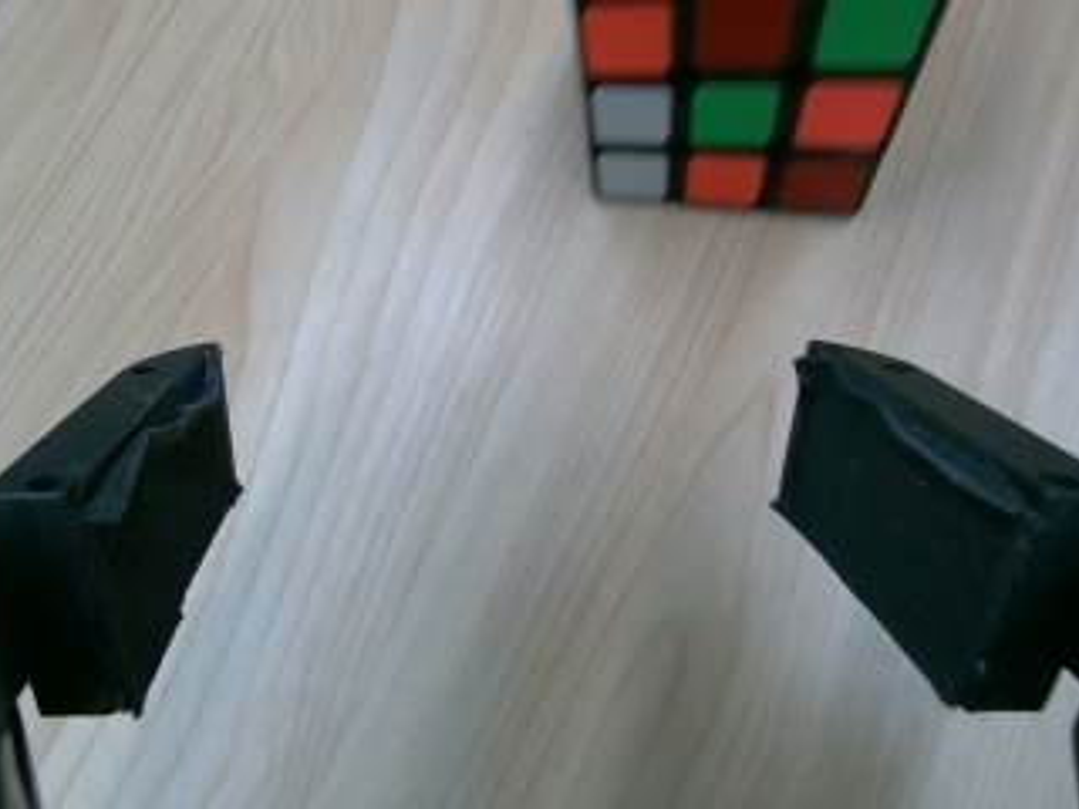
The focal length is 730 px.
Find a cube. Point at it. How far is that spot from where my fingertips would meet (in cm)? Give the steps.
Where the fingertips would meet: at (524, 417), depth ~ 11.2 cm
Cube: at (753, 99), depth ~ 13.3 cm
Ahead = object depth - fingertip depth = 13.3 - 11.2 = 2.1 cm
Right of the fingertips ~ 4.4 cm
Down from the fingertips ~ -5.8 cm
Distance = sqrt(ahead**2 + right**2 + down**2) = sqrt(2.1**2 + 4.4**2 + (-5.8)**2) = 7.6 cm
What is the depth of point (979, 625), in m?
0.071
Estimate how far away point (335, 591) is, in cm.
15.0
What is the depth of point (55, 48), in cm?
24.3
